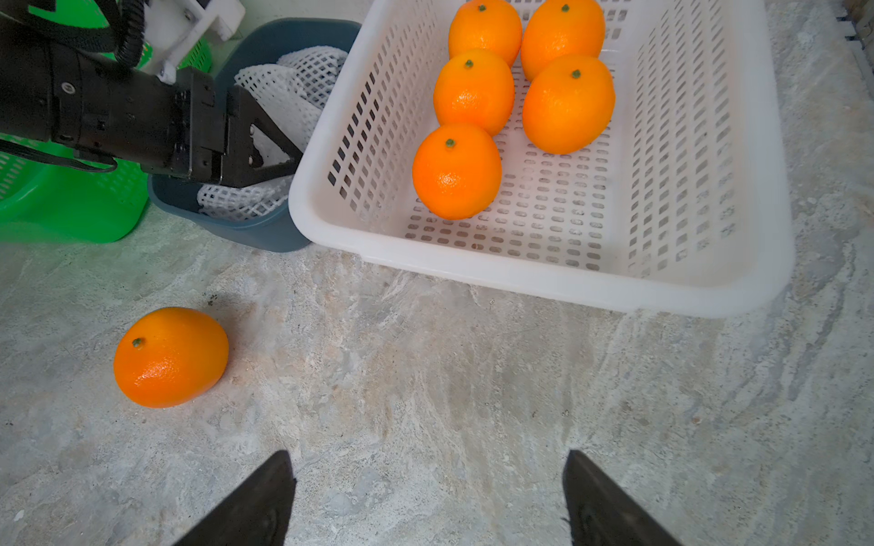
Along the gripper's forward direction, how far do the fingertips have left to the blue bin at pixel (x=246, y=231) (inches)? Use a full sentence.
The forward distance from the fingertips along the gripper's axis to the blue bin at pixel (x=246, y=231) is 7.4 inches.
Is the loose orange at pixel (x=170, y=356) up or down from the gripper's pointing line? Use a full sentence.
In gripper coordinates, the vertical direction toward the loose orange at pixel (x=170, y=356) is down.
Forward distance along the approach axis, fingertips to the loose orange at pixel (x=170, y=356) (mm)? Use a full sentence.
The axial distance from the jaws to the loose orange at pixel (x=170, y=356) is 124 millimeters.
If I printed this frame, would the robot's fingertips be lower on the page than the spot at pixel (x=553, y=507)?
No.
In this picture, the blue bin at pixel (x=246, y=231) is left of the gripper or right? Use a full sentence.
Compared with the jaws, the blue bin at pixel (x=246, y=231) is off to the left.
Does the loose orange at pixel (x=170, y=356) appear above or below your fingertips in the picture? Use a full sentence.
In the picture, the loose orange at pixel (x=170, y=356) is above the fingertips.
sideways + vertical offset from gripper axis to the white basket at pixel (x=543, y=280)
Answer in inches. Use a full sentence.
Aligning the claw with the white basket at pixel (x=543, y=280) in the end effector's frame takes 2.4 inches right and 0.9 inches up.
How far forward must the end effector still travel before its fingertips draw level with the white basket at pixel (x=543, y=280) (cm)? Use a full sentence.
Depth-wise, along the approach, the white basket at pixel (x=543, y=280) lies in front of the fingers by 8.0 centimeters.
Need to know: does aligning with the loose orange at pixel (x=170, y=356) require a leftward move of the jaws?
yes
